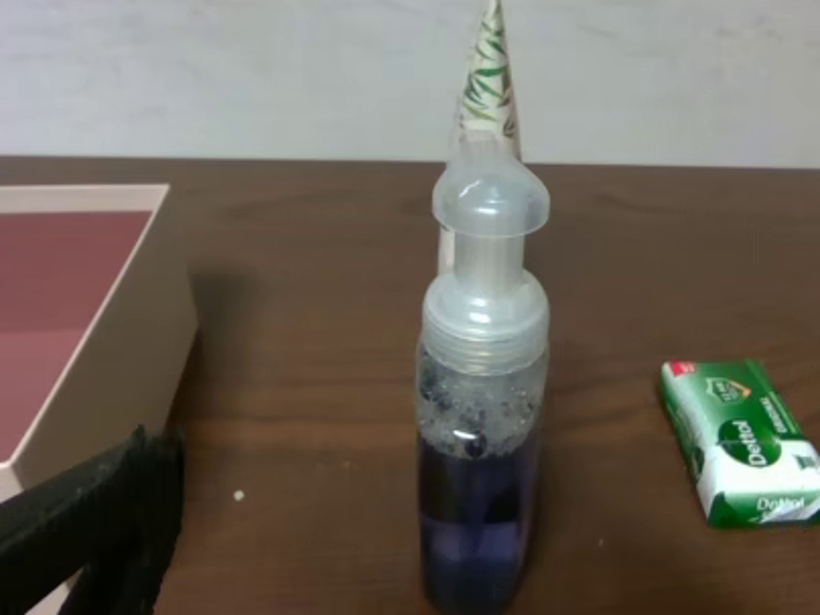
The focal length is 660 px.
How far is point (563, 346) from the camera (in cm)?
39.2
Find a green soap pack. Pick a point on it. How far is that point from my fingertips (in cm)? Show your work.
Where the fingertips would meet: at (504, 488), depth ≈ 9.5 cm
Green soap pack: at (762, 475), depth ≈ 28.2 cm
Forward = object depth − fingertip depth = 28.2 − 9.5 = 18.7 cm
Right of the fingertips ≈ 11.0 cm
Down from the fingertips ≈ 6.4 cm
Distance = √(forward² + right² + down²) = √(18.7² + 11.0² + 6.4²) = 22.6 cm
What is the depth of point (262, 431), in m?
0.32
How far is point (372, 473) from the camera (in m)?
0.30
